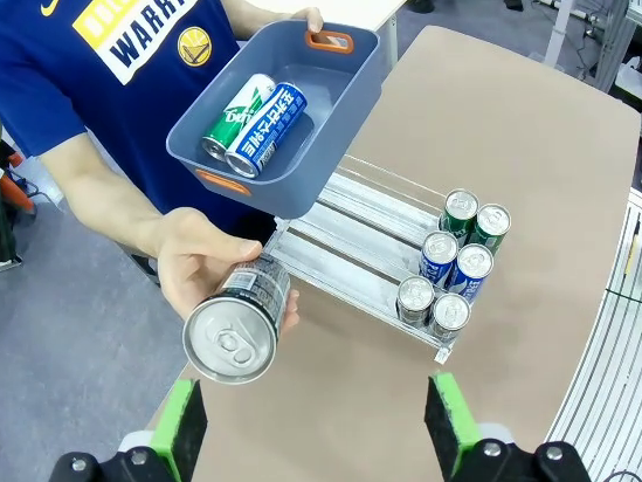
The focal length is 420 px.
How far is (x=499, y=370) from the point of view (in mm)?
624

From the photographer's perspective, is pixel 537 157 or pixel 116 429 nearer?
pixel 537 157

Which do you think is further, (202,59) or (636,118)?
(636,118)

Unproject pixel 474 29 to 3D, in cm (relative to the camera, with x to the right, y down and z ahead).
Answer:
(90.9, -125.8, 218.1)

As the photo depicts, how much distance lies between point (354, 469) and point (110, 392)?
4.591ft

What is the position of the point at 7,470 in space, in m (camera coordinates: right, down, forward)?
(-1.548, 1.120, 1.433)

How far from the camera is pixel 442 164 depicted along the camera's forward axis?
2.602 feet

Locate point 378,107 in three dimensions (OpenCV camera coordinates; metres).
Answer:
(0.123, -0.289, 0.873)

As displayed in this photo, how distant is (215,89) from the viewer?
1.793 feet

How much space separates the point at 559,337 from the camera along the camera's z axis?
62.6cm

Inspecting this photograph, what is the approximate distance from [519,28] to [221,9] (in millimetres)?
2253

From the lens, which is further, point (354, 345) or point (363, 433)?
point (354, 345)

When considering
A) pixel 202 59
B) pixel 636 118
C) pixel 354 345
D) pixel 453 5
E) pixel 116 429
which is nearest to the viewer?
pixel 202 59

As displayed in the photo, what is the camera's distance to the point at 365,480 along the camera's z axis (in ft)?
1.925

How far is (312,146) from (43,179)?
2408 mm

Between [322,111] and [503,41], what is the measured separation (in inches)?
82.88

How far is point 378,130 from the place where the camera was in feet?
2.783

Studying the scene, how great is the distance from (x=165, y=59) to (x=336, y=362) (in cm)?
54.7

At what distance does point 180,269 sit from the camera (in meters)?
0.359

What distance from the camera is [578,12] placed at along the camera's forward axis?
2138 millimetres

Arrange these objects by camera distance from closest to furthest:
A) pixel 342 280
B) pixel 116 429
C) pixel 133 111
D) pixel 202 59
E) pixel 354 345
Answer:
1. pixel 133 111
2. pixel 202 59
3. pixel 354 345
4. pixel 342 280
5. pixel 116 429

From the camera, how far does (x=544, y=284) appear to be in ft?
2.188

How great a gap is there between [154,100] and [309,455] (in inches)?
23.80
